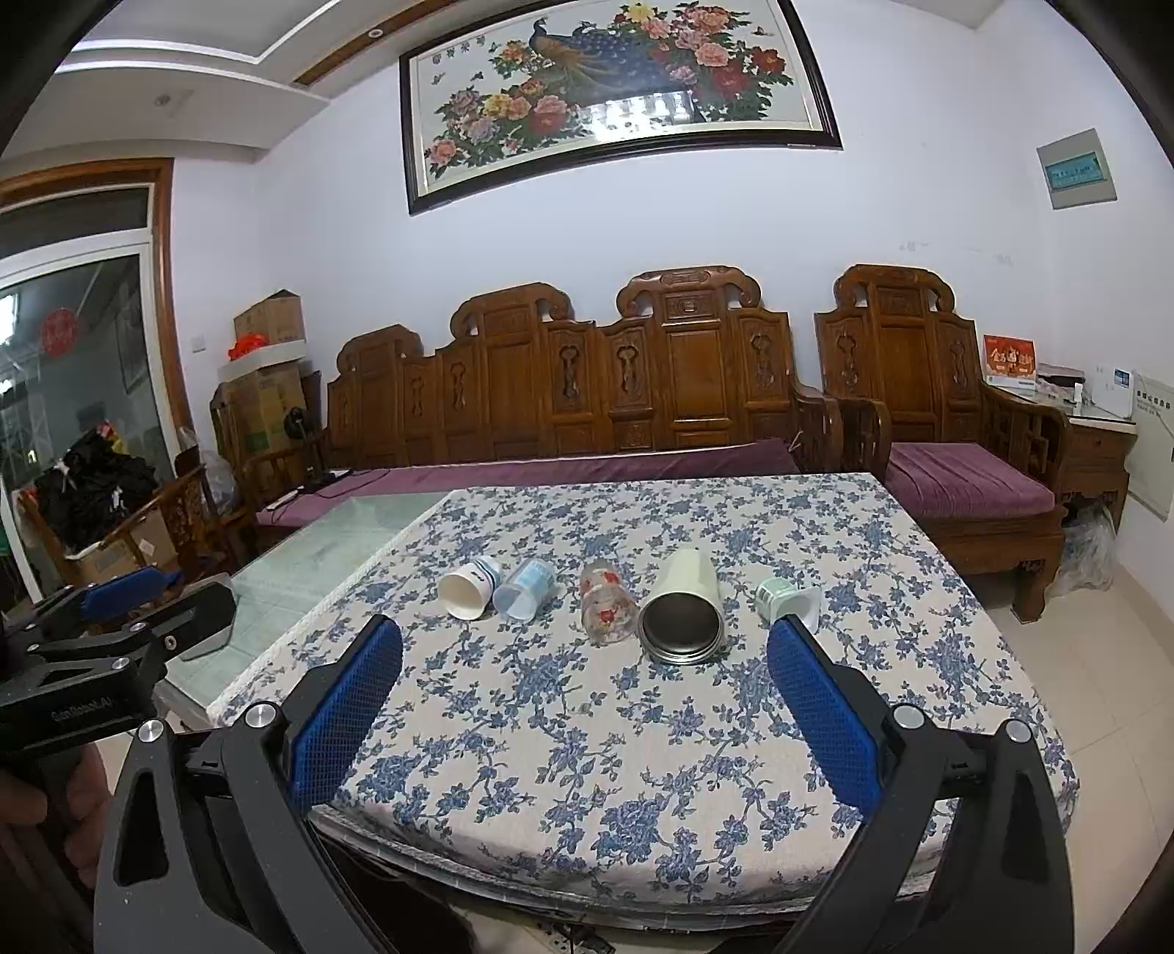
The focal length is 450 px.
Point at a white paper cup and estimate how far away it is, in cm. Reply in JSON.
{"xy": [467, 591], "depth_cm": 57.3}
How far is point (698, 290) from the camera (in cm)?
146.5
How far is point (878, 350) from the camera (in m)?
1.31
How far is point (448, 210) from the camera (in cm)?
160.1
